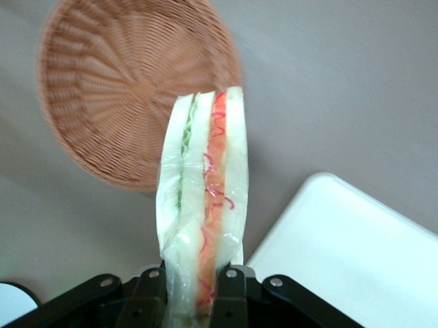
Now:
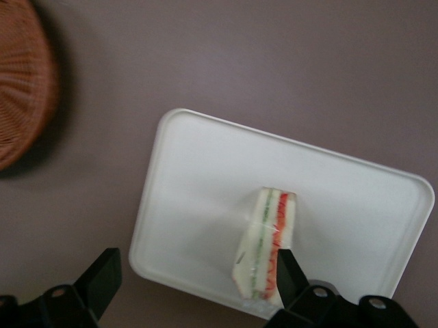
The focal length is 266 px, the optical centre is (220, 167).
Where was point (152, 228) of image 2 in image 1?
[264, 258]
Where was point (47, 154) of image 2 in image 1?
hidden
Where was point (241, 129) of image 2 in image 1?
[373, 201]
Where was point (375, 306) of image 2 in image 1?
on the gripper
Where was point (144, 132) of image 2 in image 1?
[285, 180]
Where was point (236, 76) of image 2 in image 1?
[386, 158]
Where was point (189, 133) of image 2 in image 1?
[326, 192]
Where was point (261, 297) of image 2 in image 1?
out of view
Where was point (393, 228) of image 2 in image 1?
out of view
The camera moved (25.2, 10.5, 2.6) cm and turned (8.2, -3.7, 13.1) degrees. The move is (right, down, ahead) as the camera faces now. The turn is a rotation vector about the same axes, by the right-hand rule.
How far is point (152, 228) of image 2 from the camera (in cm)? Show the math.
Same point in image 1: (264, 258)
Lens distortion: small
With the camera's turn undone = (264, 258) rotated by (-8.2, 3.7, -13.1) degrees = (311, 289)
Parallax in x = 311 - 152 = 159 px
Pixels from centre = 311 - 220 = 91 px
Depth = (focal length * move right - pixels from centre * move ahead) / parallax = (266 * 25.2 - 91 * 2.6) / 159 = (6703.2 - 236.6) / 159 = 6466.6 / 159 = 40.7 cm
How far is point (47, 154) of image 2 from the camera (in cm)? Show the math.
Same point in image 1: hidden, so can't triangulate
Estimated depth ~ 41.1 cm
